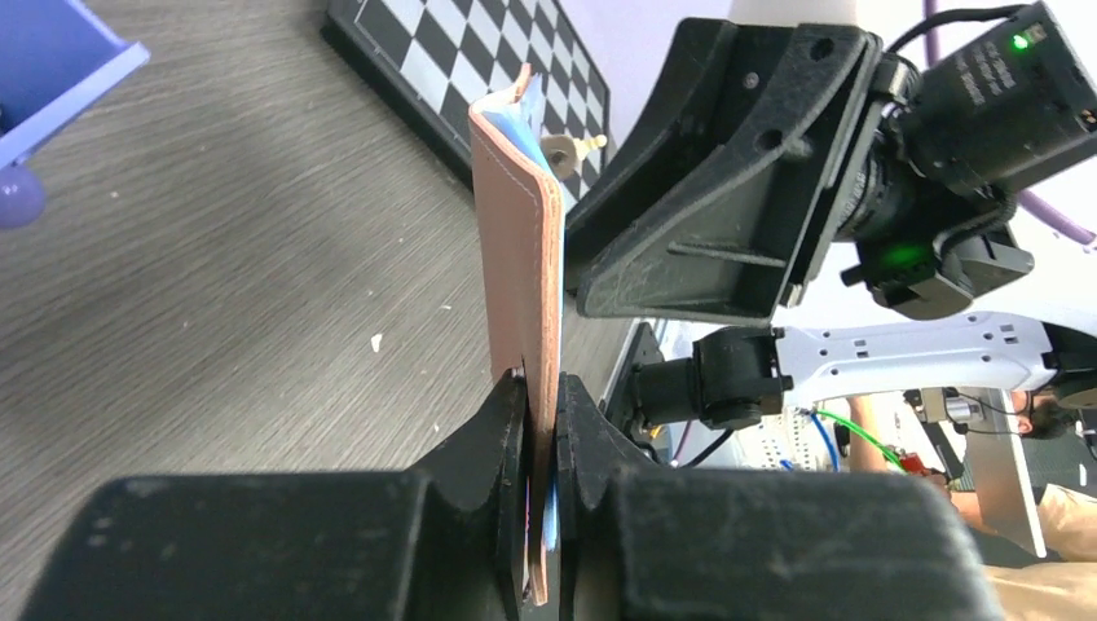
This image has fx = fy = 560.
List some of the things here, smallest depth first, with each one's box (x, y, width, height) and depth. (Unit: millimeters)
- blue plastic container: [0, 0, 149, 228], 152 mm
- black and white chessboard: [325, 0, 284, 199], 361 mm

